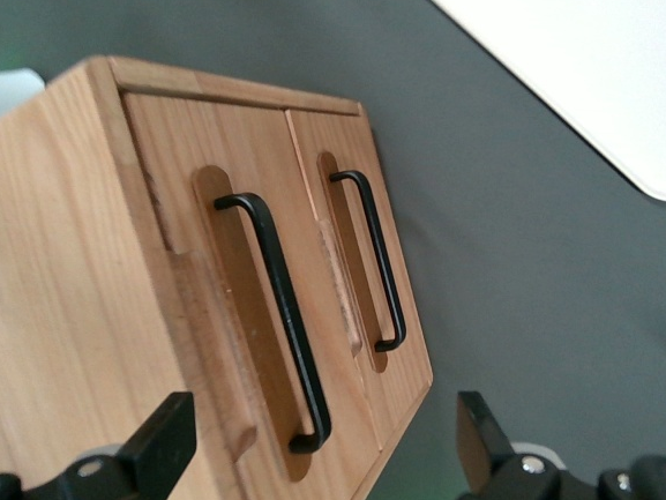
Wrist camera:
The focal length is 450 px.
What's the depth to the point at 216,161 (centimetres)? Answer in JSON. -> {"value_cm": 28}
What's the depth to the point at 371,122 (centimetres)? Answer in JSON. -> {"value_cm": 50}
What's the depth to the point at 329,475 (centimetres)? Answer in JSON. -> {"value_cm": 32}
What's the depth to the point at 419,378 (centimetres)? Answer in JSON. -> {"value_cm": 50}
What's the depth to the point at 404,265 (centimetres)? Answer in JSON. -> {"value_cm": 52}
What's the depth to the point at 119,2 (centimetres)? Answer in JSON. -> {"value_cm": 64}
